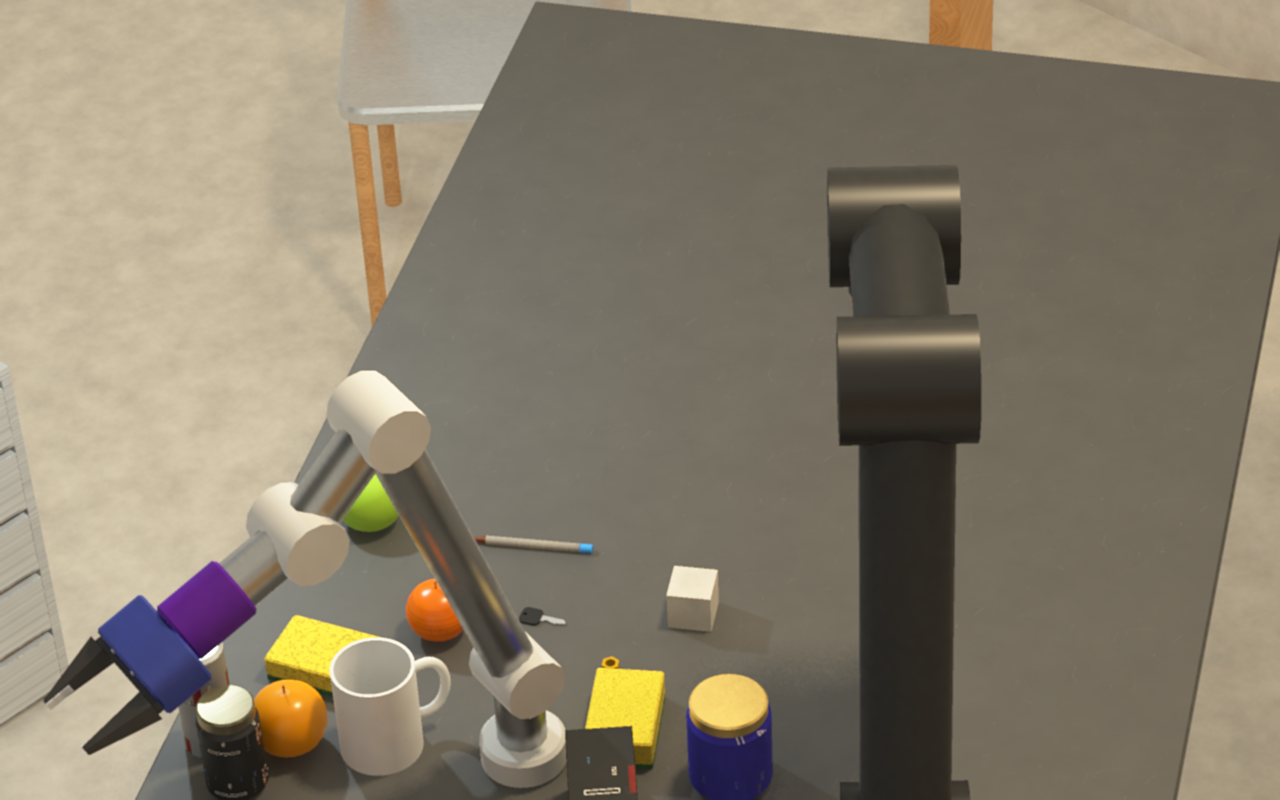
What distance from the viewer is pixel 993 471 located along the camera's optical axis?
12.119 ft

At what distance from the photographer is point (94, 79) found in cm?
599.7

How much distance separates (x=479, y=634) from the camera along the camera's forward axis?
3227 mm

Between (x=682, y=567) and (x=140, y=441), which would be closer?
(x=682, y=567)

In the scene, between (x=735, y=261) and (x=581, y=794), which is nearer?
(x=581, y=794)

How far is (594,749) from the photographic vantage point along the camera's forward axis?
3282 mm

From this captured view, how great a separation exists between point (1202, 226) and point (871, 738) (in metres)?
1.167

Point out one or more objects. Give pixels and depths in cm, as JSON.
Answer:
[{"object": "pen", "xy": [535, 544], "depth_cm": 362.2}]

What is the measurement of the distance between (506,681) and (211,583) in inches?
15.24

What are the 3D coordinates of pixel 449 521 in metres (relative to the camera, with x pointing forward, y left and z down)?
(3.111, 0.172, 0.110)

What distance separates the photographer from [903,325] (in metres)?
2.862

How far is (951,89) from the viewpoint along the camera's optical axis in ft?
13.939

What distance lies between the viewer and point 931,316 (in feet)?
9.455

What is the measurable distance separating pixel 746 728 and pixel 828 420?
587mm

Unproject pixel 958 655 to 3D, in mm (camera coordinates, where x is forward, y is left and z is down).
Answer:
(3479, -322, 258)

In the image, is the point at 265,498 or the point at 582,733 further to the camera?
the point at 582,733

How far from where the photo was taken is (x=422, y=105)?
5.088 meters

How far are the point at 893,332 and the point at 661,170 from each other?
1.318 m
